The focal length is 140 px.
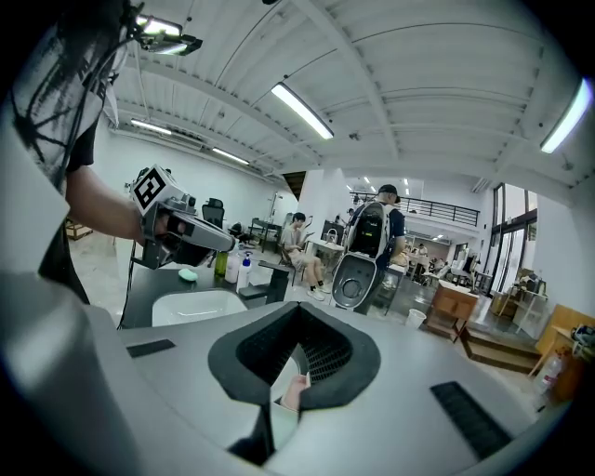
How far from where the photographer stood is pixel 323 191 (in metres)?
3.384

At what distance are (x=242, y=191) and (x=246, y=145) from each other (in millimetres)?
2027

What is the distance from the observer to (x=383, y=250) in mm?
1022

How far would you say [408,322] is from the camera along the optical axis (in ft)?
5.105

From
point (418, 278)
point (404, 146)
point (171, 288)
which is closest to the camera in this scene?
point (171, 288)

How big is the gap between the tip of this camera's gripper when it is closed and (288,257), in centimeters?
224.0

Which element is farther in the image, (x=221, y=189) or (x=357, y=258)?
(x=221, y=189)

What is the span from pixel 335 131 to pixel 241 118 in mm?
1930

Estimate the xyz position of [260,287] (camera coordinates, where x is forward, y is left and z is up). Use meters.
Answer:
(0.410, 0.117, -0.168)

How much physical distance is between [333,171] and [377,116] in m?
1.934

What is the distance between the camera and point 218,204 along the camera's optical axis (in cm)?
252.2

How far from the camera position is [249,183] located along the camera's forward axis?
17.601 feet

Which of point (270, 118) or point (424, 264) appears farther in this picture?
point (424, 264)

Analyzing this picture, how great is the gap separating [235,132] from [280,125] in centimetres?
134.3

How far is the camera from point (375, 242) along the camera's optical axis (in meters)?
1.095

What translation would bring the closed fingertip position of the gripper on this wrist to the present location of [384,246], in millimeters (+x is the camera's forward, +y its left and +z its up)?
(909, -682, -56)

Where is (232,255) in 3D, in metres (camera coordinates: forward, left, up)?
(0.579, 0.288, -0.097)

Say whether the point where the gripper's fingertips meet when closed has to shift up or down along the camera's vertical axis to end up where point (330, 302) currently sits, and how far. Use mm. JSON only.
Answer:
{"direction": "down", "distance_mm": 1026}

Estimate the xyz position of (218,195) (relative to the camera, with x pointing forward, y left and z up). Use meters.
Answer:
(4.682, 2.963, 1.368)

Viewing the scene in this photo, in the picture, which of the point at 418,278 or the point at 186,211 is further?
the point at 418,278

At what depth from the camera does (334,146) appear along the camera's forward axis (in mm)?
2764

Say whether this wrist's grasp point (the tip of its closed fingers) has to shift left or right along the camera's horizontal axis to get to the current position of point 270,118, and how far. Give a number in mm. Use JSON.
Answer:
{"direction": "left", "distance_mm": 544}

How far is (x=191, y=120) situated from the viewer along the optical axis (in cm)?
237.5

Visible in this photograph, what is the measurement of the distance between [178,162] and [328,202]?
4936mm

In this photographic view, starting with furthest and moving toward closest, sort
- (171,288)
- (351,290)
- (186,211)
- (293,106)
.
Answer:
(293,106), (351,290), (171,288), (186,211)

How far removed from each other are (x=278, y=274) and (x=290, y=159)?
4.380m

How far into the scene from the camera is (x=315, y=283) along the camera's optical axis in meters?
2.235
